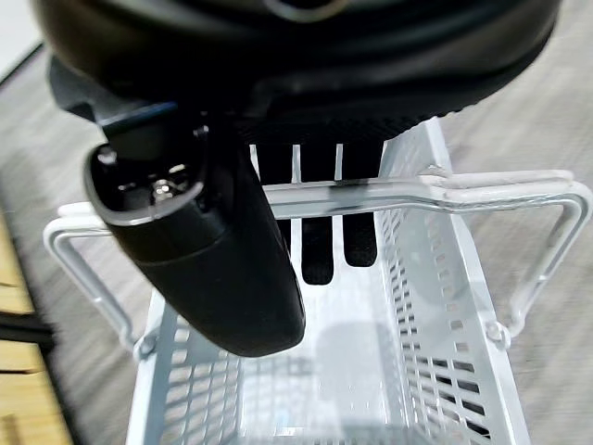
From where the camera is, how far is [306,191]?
0.336 ft

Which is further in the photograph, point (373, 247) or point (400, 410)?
point (400, 410)

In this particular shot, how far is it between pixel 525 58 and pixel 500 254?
67.4cm

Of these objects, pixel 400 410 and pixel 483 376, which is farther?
pixel 400 410

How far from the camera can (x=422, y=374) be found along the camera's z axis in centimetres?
27.6

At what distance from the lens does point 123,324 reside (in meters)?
0.178

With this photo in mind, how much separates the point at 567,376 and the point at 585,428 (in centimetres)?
8.1

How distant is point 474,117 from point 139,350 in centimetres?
89.6

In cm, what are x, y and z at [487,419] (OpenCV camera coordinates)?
(12.6, 12.5, 18.6)

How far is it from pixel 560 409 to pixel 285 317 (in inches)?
25.87

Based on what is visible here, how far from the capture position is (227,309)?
0.225 ft

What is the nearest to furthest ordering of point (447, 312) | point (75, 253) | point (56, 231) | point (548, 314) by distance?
point (56, 231), point (75, 253), point (447, 312), point (548, 314)

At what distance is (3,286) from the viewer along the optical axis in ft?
2.783

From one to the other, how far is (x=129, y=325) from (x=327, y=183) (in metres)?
0.164

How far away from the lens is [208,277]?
0.198ft

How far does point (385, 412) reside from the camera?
328 mm

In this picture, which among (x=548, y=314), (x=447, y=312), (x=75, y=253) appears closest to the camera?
(x=75, y=253)

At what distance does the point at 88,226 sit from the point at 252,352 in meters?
0.091

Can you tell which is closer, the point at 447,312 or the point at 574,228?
the point at 574,228

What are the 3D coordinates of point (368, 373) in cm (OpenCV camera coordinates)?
(8.1, 16.4, 32.4)

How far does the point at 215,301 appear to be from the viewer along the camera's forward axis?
0.216 feet

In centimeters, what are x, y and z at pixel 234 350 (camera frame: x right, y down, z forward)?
(-1.9, 3.7, 8.6)

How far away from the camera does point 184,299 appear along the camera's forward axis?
0.064m
